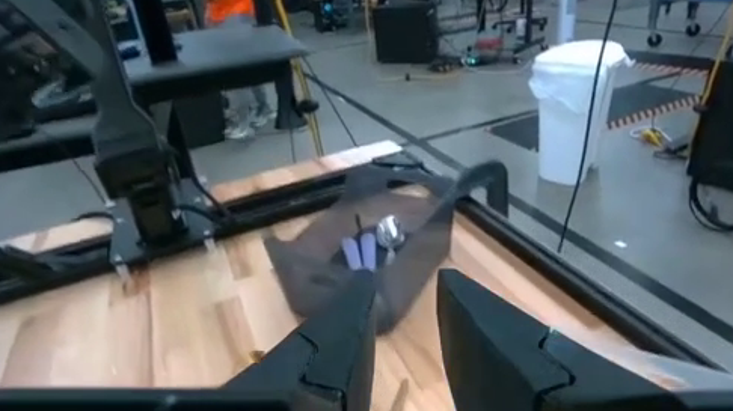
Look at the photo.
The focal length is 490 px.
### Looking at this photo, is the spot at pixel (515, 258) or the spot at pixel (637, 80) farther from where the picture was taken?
the spot at pixel (637, 80)

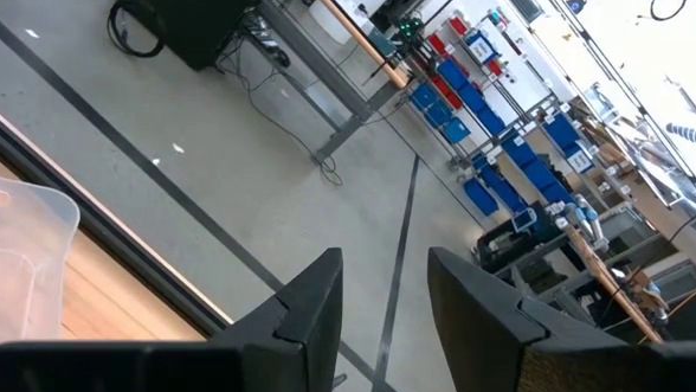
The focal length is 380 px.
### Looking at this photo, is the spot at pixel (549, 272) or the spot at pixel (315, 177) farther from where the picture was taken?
the spot at pixel (549, 272)

